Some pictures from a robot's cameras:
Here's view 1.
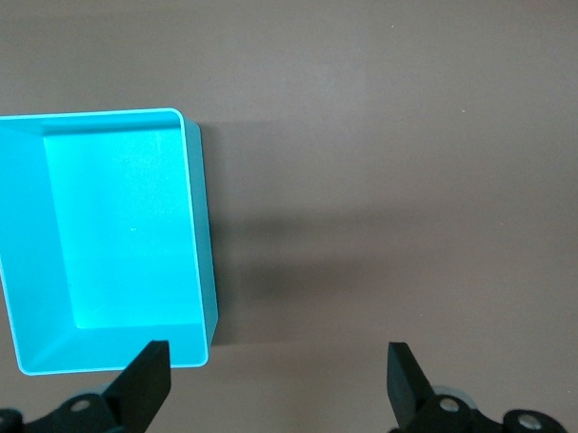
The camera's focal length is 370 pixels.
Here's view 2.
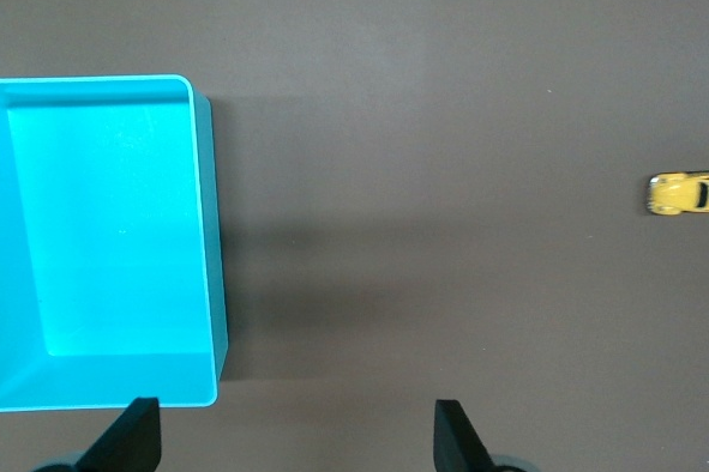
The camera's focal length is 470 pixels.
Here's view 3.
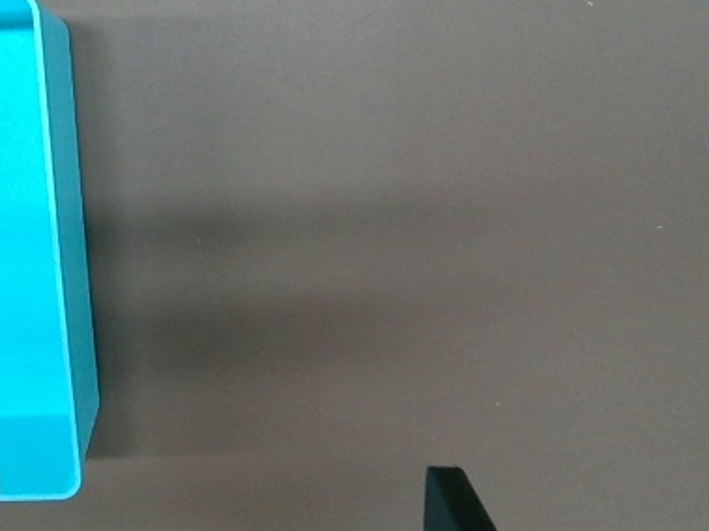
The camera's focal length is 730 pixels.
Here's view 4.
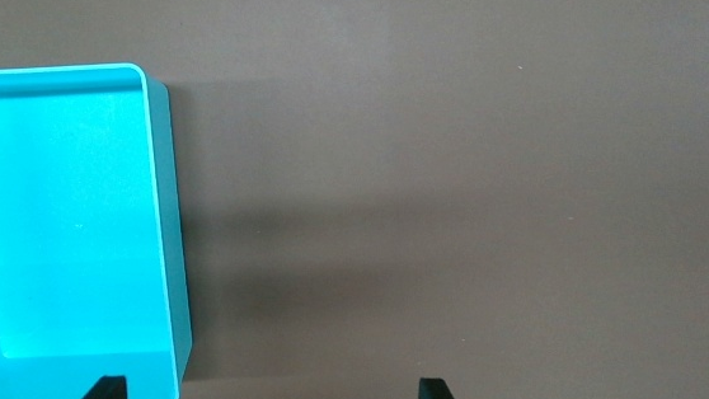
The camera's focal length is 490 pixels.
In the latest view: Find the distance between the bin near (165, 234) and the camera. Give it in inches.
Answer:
about 17.9 inches
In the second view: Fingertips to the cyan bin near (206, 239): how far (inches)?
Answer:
about 12.1 inches
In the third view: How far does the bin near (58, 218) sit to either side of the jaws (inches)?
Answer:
4.4 inches to the left
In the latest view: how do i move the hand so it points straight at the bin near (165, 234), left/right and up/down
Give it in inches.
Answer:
4.7 inches to the left and 0.2 inches up
